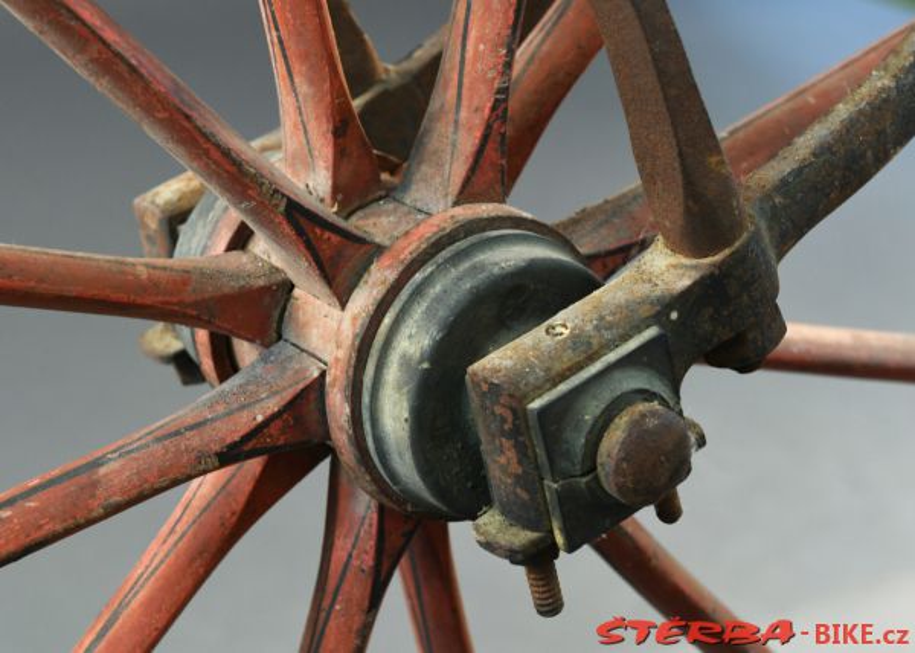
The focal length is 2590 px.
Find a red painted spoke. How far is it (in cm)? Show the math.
Position in the image: (740, 150)
Opposite edges: (581, 250), (905, 31)
Size in the image = √((905 − 581)² + (250 − 31)²) = 391 px
True size ≈ 10.7 cm
Distance from the camera = focal length × true size ÷ size in the image = 2590 × 10.7 ÷ 391 = 70.9 cm
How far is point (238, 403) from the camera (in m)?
0.615
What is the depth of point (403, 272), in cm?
61.0
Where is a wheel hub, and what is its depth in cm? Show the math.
Position in the image: (438, 345)
Opposite edges: (371, 492), (508, 208)
Size in the image = √((508 − 371)² + (492 − 208)²) = 315 px
True size ≈ 7.4 cm
Distance from the camera = focal length × true size ÷ size in the image = 2590 × 7.4 ÷ 315 = 60.8 cm
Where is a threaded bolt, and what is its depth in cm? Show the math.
Position in the image: (545, 586)
Opposite edges: (537, 560), (552, 615)
Size in the image = √((552 − 537)² + (615 − 560)²) = 57 px
True size ≈ 1.3 cm
Distance from the camera = focal length × true size ÷ size in the image = 2590 × 1.3 ÷ 57 = 59.1 cm
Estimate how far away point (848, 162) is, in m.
0.594
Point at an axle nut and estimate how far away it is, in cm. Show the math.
Position in the image: (645, 453)
Opposite edges: (618, 498), (671, 411)
Size in the image = √((671 − 618)² + (498 − 411)²) = 102 px
True size ≈ 2.2 cm
Distance from the camera = focal length × true size ÷ size in the image = 2590 × 2.2 ÷ 102 = 55.9 cm
